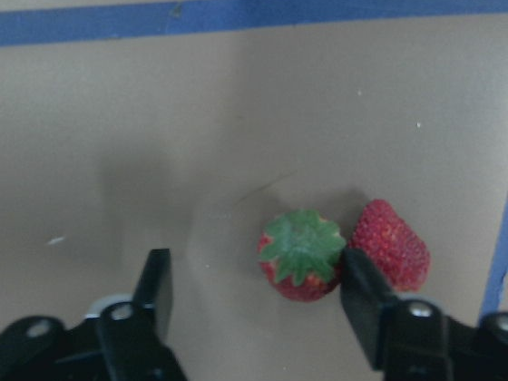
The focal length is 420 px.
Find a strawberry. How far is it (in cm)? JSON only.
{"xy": [301, 245], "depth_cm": 14.2}
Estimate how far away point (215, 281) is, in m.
0.173
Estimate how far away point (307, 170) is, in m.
0.160
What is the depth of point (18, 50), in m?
0.128
